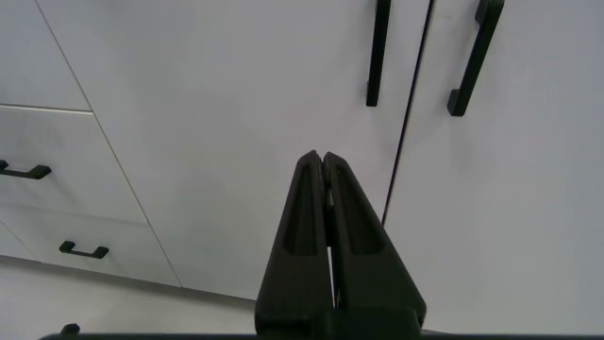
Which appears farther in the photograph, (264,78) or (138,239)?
(138,239)

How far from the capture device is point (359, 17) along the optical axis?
26.3 centimetres

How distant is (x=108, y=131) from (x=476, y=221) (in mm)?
490

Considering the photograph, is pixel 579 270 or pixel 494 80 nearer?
pixel 494 80

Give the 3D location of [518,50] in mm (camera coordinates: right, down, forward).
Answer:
(180, -102, 256)

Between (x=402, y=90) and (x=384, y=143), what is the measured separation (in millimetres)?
63

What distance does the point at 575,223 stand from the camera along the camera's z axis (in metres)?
0.36

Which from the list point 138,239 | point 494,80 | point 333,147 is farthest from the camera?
point 138,239

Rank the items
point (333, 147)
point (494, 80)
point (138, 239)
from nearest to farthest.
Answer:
point (494, 80), point (333, 147), point (138, 239)

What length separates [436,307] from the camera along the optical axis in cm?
52.4

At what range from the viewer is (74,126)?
0.41 m

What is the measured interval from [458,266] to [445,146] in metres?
0.21

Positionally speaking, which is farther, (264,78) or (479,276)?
(479,276)

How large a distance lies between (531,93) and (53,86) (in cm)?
52.7

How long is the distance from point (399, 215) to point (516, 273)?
0.647 feet

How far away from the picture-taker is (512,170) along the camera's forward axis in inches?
12.96

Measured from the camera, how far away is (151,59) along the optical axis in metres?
0.33

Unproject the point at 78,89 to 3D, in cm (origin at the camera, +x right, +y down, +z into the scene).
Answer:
(-27.4, -10.2, 37.3)

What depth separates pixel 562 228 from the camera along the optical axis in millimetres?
368

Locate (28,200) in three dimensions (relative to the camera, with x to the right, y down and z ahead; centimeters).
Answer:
(-50.3, 5.1, 56.1)

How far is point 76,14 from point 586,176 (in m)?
0.55

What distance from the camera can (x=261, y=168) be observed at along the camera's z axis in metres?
0.40

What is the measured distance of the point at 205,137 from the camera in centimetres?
38.2
